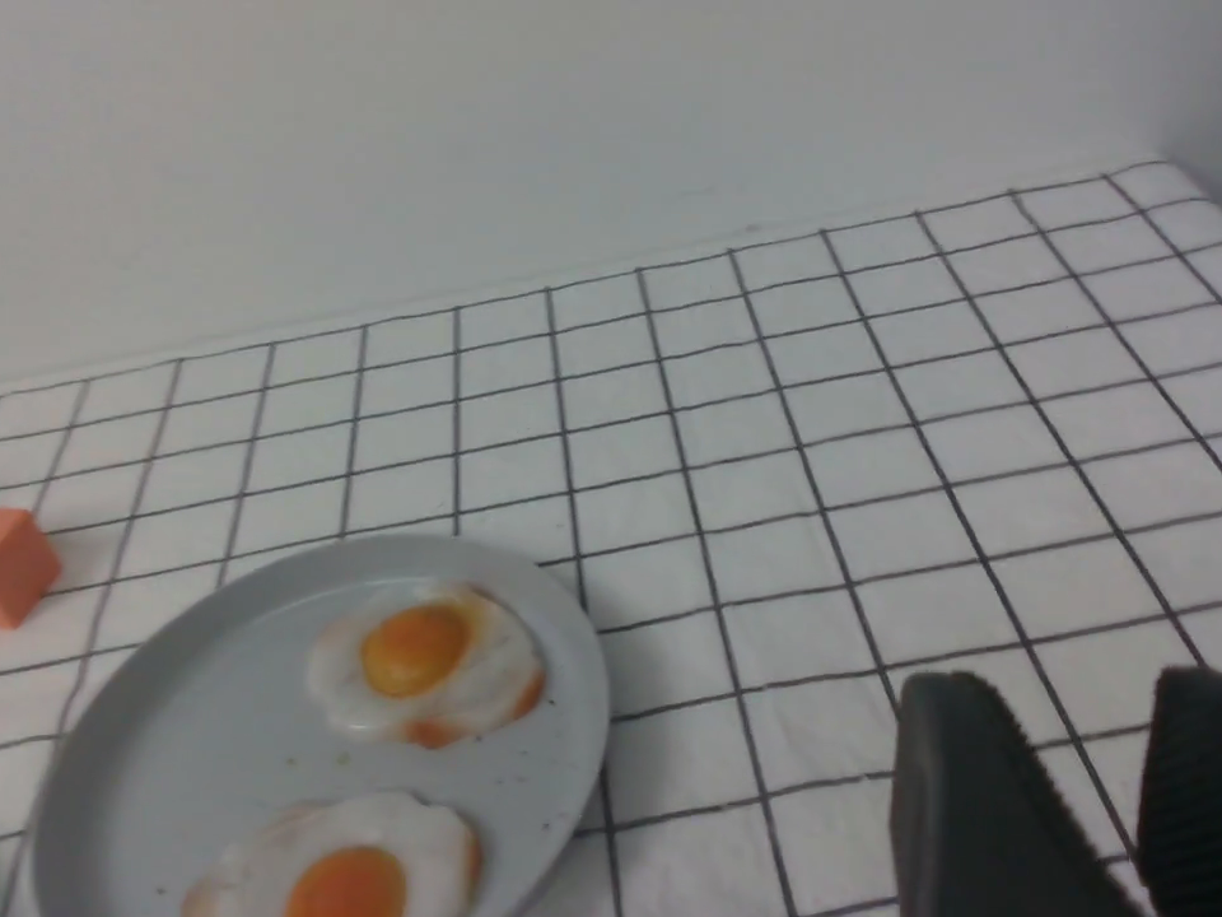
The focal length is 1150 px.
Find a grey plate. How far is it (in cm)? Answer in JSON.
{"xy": [203, 746], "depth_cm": 40.2}
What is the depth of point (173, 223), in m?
0.57
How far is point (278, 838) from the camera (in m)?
0.36
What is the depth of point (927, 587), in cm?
40.5
